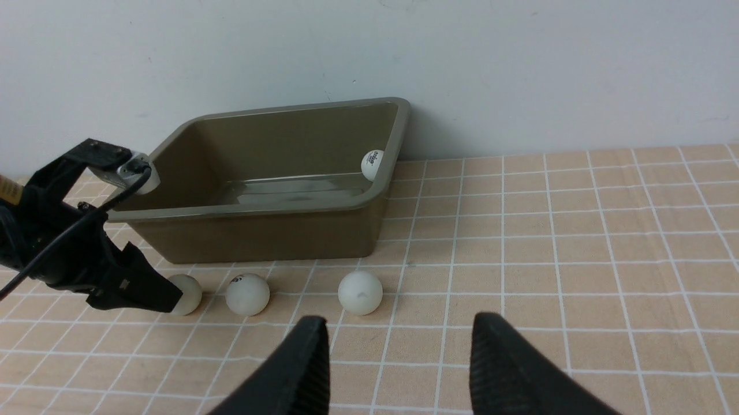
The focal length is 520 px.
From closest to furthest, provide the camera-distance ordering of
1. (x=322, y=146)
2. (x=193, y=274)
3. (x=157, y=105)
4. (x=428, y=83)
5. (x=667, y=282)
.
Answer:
1. (x=667, y=282)
2. (x=193, y=274)
3. (x=428, y=83)
4. (x=322, y=146)
5. (x=157, y=105)

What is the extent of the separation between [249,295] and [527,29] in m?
0.392

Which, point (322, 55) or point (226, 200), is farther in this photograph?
point (226, 200)

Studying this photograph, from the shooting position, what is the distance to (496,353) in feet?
0.310

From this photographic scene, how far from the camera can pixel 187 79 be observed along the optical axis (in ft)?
2.264

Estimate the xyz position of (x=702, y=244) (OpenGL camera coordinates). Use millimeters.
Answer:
(284, -25, -465)

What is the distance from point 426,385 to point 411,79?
363 mm

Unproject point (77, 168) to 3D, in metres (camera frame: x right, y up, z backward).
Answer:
(-0.240, 0.039, -0.416)

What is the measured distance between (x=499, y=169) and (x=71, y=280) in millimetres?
451

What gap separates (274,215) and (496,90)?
0.295 metres

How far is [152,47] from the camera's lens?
0.672 m

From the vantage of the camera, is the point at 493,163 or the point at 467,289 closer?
the point at 467,289

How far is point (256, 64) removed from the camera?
0.654 meters

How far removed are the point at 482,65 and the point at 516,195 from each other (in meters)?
0.151

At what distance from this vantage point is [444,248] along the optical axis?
0.530 meters

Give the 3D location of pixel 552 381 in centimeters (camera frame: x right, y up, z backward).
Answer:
(2.8, -2.7, -8.5)

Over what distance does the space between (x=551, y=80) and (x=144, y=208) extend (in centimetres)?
47.3

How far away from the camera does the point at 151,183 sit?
432 millimetres

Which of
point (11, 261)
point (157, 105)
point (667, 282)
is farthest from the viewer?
point (157, 105)

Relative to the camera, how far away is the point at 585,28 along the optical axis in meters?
0.539

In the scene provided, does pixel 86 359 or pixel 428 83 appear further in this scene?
pixel 428 83

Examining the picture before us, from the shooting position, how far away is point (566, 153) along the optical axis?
0.624 m

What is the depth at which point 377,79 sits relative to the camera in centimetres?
62.8
